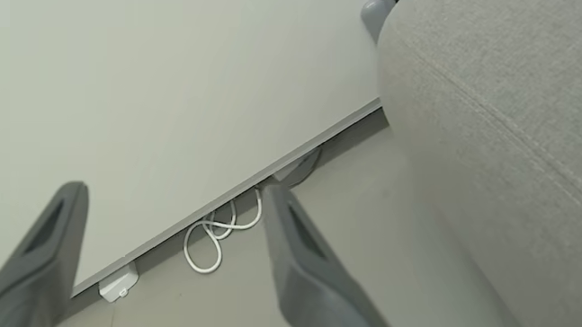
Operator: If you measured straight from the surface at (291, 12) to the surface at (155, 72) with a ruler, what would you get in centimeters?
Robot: 23.3cm
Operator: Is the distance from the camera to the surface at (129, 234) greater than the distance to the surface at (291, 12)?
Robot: yes
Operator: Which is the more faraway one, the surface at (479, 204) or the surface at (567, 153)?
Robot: the surface at (479, 204)
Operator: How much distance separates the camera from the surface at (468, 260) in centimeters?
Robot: 63.3cm
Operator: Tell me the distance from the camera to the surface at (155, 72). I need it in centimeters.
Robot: 69.5cm
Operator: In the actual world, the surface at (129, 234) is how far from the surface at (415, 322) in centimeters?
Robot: 54.5cm
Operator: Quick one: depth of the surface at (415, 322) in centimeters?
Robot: 60.3cm
